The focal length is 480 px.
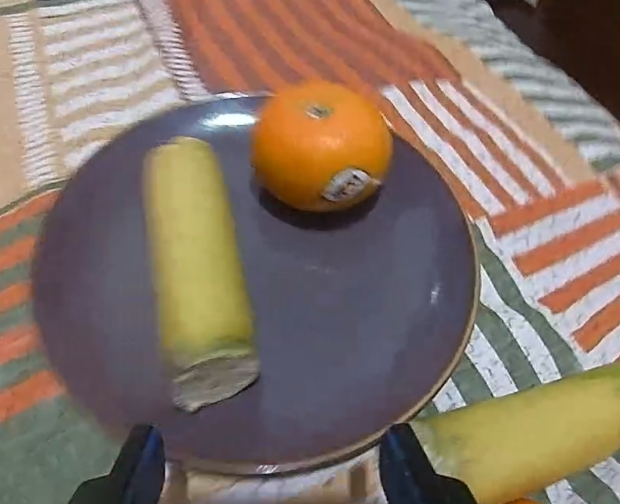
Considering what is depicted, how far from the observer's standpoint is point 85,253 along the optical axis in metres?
0.20

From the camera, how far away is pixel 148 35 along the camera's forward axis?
0.996 feet

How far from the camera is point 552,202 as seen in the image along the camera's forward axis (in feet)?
0.83

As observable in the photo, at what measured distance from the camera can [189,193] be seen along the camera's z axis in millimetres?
188

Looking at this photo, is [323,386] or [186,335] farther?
[323,386]

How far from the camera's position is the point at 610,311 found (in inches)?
8.27

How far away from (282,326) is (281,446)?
0.05 metres

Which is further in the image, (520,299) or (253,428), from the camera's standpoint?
(520,299)

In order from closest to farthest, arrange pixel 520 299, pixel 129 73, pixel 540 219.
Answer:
pixel 520 299
pixel 540 219
pixel 129 73

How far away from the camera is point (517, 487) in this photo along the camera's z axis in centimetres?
13.3

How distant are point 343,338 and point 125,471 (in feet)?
0.37

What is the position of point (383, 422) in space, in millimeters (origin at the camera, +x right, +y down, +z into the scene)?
(26, 59, 159)

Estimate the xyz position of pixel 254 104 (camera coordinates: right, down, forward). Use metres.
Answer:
(-0.028, -0.079, 0.249)

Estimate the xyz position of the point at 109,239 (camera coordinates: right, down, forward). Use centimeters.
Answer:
(-8.9, -0.7, 20.3)

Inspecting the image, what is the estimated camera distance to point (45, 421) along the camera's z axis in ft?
0.53

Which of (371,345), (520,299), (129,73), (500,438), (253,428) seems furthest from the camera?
(129,73)

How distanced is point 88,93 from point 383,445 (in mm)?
266

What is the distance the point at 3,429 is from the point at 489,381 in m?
0.20

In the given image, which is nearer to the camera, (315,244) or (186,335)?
(186,335)

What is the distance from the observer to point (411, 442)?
10.4cm

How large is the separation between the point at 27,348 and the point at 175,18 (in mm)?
258

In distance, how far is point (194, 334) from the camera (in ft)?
0.50

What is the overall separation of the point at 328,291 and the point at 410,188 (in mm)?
67
